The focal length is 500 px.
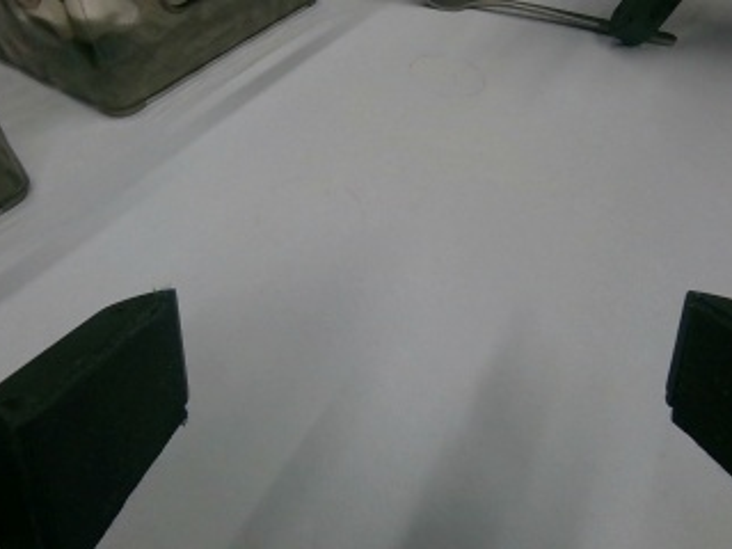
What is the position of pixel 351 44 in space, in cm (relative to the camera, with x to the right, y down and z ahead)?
(-0.8, -12.1, 26.2)

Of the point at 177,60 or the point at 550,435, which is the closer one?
the point at 550,435

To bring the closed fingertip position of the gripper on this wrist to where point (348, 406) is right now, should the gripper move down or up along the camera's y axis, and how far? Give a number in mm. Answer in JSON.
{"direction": "down", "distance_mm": 30}

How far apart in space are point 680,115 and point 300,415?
9.75 inches

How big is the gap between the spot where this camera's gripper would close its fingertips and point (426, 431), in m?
0.047

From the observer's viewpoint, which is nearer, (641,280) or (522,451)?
(522,451)

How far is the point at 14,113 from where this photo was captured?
205 mm

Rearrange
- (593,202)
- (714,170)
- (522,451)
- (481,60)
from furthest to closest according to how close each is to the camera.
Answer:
(481,60) > (714,170) > (593,202) > (522,451)

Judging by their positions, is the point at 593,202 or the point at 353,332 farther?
the point at 593,202

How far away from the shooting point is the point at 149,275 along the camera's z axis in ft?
0.539

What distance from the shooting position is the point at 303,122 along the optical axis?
0.718ft

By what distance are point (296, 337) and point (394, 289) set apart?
0.037m

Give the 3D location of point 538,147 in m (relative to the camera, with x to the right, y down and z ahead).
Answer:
(0.079, -0.058, 0.225)

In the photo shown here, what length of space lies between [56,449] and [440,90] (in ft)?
0.751

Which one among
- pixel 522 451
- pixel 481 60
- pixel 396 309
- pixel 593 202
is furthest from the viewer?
pixel 481 60

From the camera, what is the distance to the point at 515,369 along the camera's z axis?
0.156 meters

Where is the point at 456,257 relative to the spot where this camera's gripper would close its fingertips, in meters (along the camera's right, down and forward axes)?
(0.020, -0.014, 0.068)

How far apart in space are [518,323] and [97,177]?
162 mm

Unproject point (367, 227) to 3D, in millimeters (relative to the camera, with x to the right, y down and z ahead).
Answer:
(1, -17, 186)

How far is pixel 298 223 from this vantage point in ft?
0.603

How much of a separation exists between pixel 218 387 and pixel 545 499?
0.096 metres

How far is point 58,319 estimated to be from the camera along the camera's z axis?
15.2 cm

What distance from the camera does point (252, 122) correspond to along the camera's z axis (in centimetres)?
21.6

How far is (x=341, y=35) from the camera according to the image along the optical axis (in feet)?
0.875

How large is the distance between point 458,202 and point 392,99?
0.070 m

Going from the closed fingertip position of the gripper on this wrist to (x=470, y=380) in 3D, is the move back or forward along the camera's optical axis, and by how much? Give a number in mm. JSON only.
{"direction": "forward", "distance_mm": 39}

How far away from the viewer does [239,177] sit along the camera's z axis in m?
0.195
